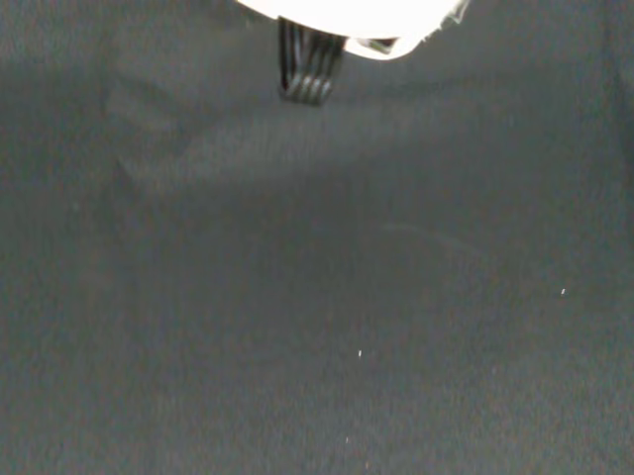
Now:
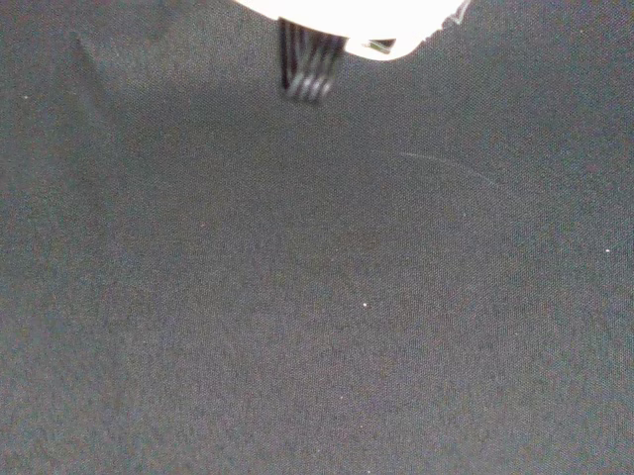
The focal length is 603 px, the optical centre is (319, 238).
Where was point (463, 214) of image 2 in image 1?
[449, 275]
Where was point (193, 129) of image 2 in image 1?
[212, 223]
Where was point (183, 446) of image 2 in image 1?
out of view
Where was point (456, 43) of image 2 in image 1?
[424, 133]
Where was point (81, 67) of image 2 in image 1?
[120, 182]
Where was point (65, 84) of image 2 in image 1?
[107, 197]
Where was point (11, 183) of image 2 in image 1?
[63, 282]
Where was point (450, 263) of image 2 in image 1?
[443, 320]
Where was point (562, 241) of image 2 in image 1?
[541, 293]
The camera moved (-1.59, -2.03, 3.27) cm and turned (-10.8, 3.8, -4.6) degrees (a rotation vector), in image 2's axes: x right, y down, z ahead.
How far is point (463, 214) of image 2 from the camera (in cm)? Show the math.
Same point in image 1: (449, 275)
Lens distortion: small
Corrected for the turn = (449, 275) rotated by (10.8, -3.8, 4.6) degrees = (409, 170)
Parallax in x = 409 - 463 = -54 px
Pixels from centre = 409 - 319 = 90 px
Depth = (focal length × move right - pixels from centre × move ahead) / parallax = (603 × (-1.59) - 90 × 3.27) / (-54) = (-958.77 - 294.3) / (-54) = -1253.07 / (-54) = 23.2 cm
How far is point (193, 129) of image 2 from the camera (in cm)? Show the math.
Same point in image 1: (212, 223)
Lens distortion: small
Corrected for the turn = (212, 223) rotated by (10.8, -3.8, 4.6) degrees = (173, 96)
Parallax in y = 96 - 129 = -33 px
Pixels from centre = 96 - 238 = -142 px
Depth = (focal length × move down - pixels from centre × move ahead) / parallax = (603 × (-2.03) - (-142) × 3.27) / (-33) = (-1224.09 - (-464.34)) / (-33) = -759.75 / (-33) = 23.0 cm
